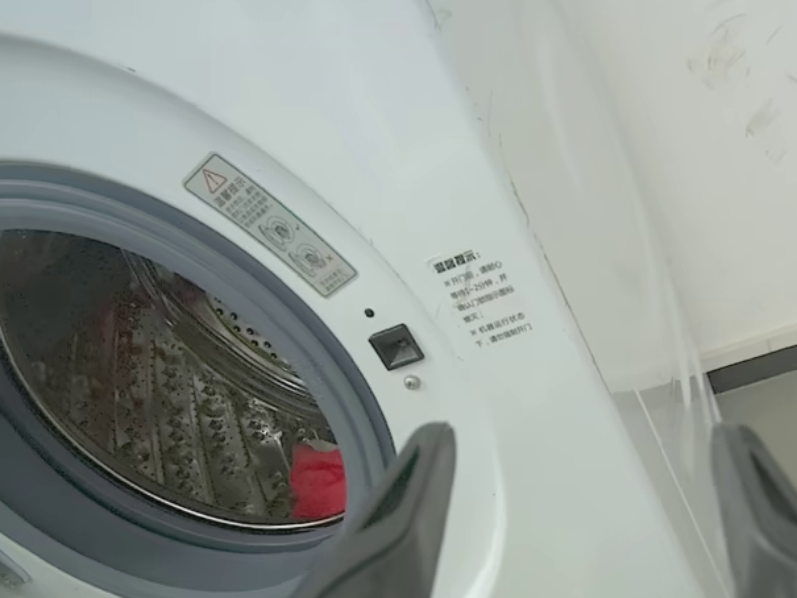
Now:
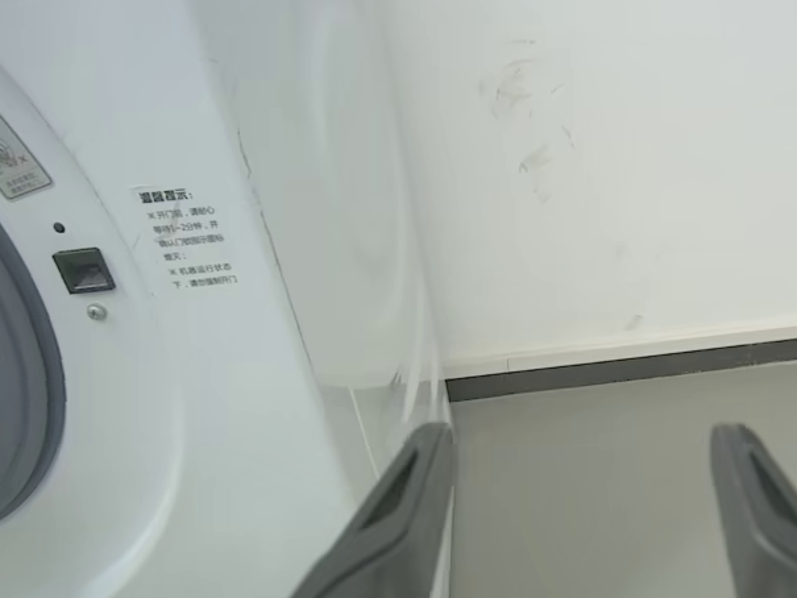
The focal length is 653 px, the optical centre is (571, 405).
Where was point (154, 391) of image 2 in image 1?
[470, 446]
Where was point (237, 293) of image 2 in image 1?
[533, 338]
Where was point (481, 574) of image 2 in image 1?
hidden
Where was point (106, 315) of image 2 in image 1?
[420, 383]
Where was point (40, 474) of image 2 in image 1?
hidden
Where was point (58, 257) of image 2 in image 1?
[373, 339]
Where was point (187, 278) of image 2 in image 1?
[487, 335]
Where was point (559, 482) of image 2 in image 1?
out of view
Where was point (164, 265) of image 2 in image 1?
[464, 327]
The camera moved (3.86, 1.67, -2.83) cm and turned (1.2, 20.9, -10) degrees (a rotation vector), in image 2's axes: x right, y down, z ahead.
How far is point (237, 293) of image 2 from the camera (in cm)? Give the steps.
In image 1: (533, 338)
Lens distortion: small
Corrected for the turn = (533, 338) rotated by (-1.2, -20.9, 10) degrees = (292, 318)
Disparity in x = 292 − 237 = 55 px
Pixels from centre = 292 − 571 = -279 px
Depth = (focal length × move right − pixels from centre × move ahead) / disparity = (653 × 3.86 − (-279) × (-2.83)) / 55 = (2520.58 − 789.57) / 55 = 1731.01 / 55 = 31.5 cm
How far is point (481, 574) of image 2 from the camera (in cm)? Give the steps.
In image 1: hidden, so can't triangulate
Depth ≈ 76.3 cm
